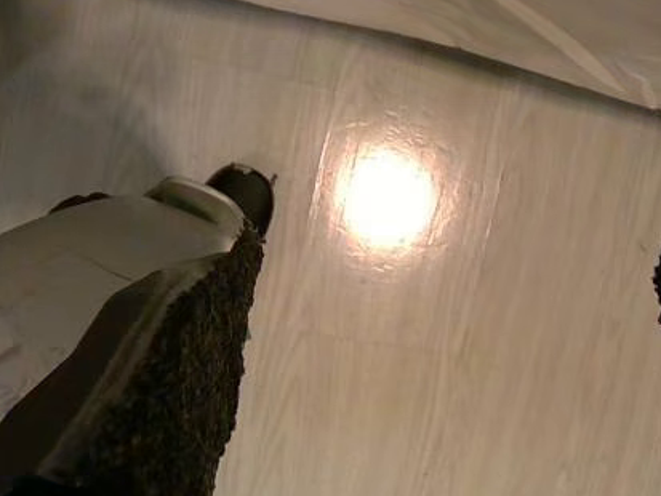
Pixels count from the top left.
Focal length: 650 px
From the camera, how far is the spot at (372, 378)? In metres, please. Format: JSON
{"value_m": 0.69}

Guess how far the spot at (455, 362) is from the lens. In metres, please. Format: JSON
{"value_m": 0.70}

What's the distance to the spot at (498, 188) from the camera position? In metres, please. Format: JSON
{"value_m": 0.66}

What's the z-distance of the spot at (199, 357) from the camera? In metres, please. Format: JSON
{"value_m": 0.09}

How far does the spot at (450, 375) lie from the point of view of this shot? In metres, please. Format: JSON
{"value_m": 0.70}

Give me the depth of the spot at (314, 112). In metres, please. Format: JSON
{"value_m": 0.63}

From this vantage point, how far off is the spot at (460, 29)? In metres, please. Format: JSON
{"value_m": 0.37}

how far the spot at (460, 29) from the spot at (199, 357)
In metres, please. Format: JSON
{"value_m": 0.34}

